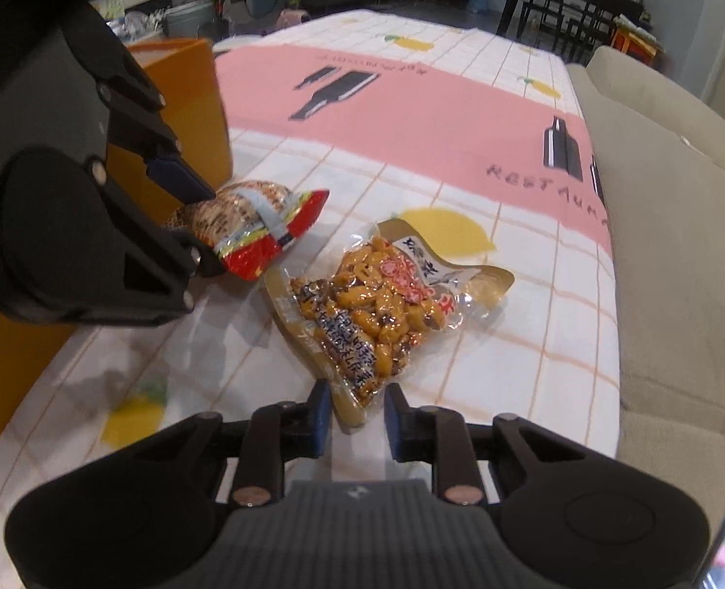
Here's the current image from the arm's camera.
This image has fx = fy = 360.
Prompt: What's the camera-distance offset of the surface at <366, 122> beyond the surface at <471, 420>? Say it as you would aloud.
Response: one hundred sixty-three millimetres

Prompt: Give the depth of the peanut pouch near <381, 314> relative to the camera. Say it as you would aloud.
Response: one hundred forty-two millimetres

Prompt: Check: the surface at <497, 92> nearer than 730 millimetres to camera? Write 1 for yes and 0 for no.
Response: 1

